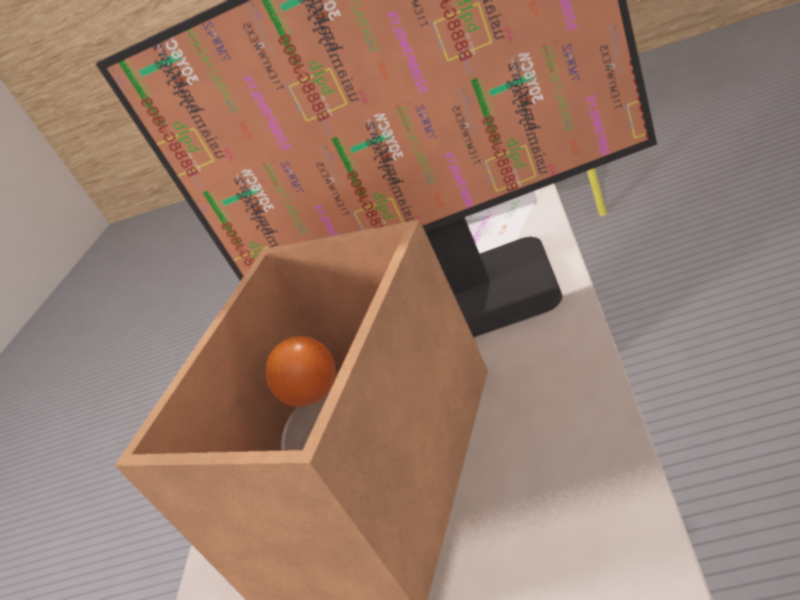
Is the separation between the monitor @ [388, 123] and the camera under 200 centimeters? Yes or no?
Yes.
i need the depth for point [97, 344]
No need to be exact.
341 centimeters.
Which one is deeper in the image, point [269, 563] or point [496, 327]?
Point [496, 327].
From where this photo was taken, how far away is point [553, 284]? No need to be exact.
89 centimeters.
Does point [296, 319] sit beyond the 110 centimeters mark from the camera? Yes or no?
No.
